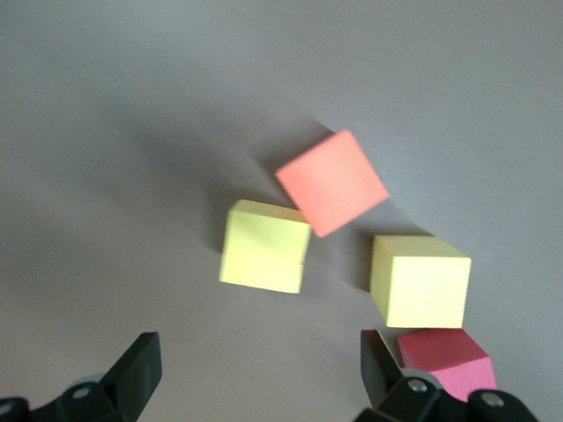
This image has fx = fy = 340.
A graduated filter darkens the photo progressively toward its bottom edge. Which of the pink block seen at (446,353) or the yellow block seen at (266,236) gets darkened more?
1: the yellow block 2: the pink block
2: the pink block
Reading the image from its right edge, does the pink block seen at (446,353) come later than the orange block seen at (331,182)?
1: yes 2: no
2: no
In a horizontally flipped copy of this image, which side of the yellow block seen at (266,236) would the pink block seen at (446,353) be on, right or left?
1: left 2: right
1: left
